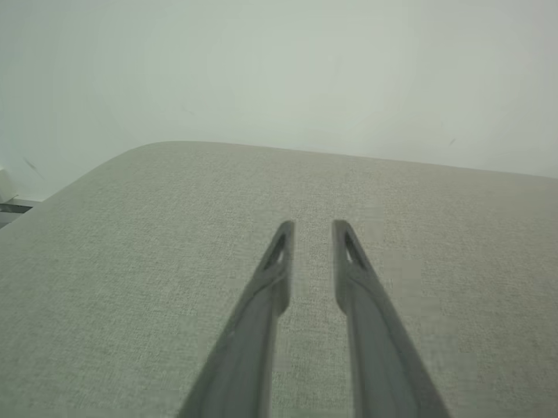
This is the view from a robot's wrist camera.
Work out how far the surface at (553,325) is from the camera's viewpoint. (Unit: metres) Close to 0.18 metres.
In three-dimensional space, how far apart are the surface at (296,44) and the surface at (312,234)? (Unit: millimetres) Close to 436 millimetres.
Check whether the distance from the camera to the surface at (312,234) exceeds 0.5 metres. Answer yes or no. No
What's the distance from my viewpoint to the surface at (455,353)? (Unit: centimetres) 17 centimetres.
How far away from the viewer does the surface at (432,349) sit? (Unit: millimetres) 176 millimetres from the camera.
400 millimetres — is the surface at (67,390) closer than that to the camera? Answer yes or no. Yes
